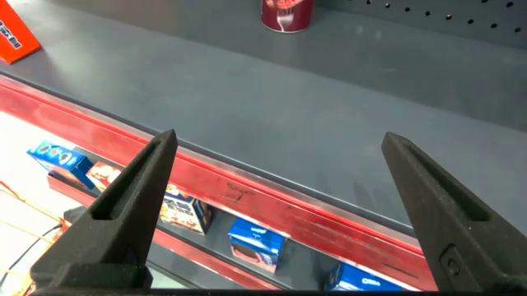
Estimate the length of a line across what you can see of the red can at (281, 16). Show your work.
Real span ≈ 6.5 cm
Edges: (261, 16), (310, 16)
Span in pixels = 310 - 261 = 49 px
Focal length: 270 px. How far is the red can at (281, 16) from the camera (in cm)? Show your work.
Distance = focal length * real span / span in pixels = 270 * 6.5 / 49 = 35.8 cm
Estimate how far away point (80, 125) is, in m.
0.271
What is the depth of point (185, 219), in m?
0.526
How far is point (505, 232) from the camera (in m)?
0.074
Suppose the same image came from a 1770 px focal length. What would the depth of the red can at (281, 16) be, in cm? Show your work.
Distance = focal length * real span / span in pixels = 1770 * 6.5 / 49 = 234.8 cm
